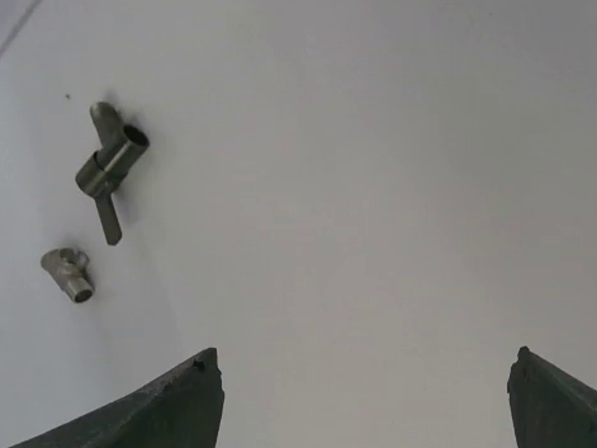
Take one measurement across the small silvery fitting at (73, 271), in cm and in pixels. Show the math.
Real span ≈ 4.9 cm
Edges: (55, 250), (92, 293)
Apparent span = √((92 - 55)² + (293 - 250)²) = 57 px
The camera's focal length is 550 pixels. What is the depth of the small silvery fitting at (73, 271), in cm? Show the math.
Distance from the camera = focal length × real span / apparent span = 550 × 4.9 / 57 = 47.3 cm
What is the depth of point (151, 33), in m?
0.425
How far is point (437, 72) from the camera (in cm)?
30.4
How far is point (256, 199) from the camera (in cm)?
37.8
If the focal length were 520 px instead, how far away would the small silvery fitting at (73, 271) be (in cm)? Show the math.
Distance from the camera = focal length × real span / apparent span = 520 × 4.9 / 57 = 44.7 cm
